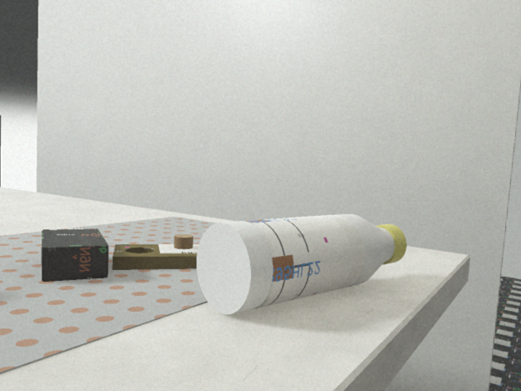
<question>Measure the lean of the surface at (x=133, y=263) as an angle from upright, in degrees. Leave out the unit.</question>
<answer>0</answer>
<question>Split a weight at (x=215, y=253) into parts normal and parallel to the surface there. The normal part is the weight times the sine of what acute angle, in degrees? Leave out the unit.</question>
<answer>0</answer>
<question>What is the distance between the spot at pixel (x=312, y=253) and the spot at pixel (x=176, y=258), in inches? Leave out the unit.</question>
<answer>4.9</answer>
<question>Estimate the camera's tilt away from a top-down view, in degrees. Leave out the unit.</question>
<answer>85</answer>
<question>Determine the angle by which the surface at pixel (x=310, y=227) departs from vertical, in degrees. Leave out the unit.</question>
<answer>60</answer>
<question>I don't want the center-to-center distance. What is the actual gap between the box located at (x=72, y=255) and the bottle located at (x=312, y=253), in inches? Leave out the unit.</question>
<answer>2.9</answer>
